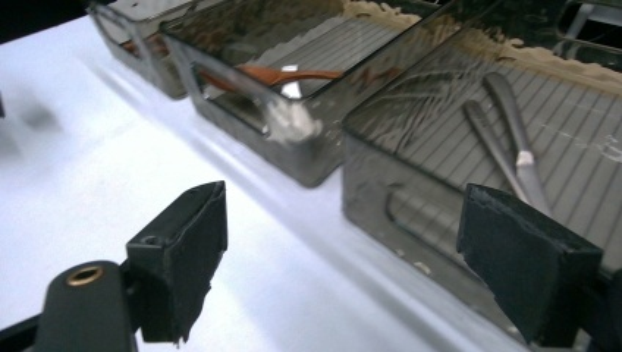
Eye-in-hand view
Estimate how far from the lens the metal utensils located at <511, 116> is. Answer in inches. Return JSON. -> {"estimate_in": 9.9}
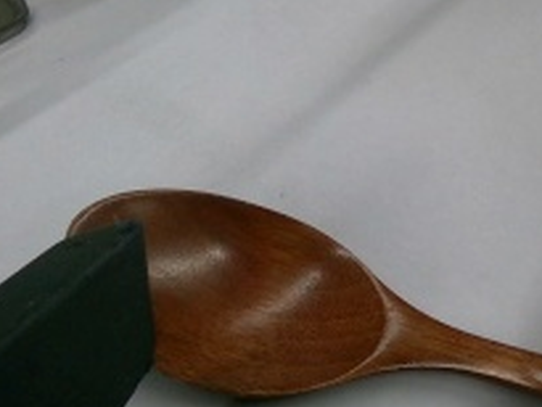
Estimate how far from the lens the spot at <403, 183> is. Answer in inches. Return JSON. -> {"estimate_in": 6.0}
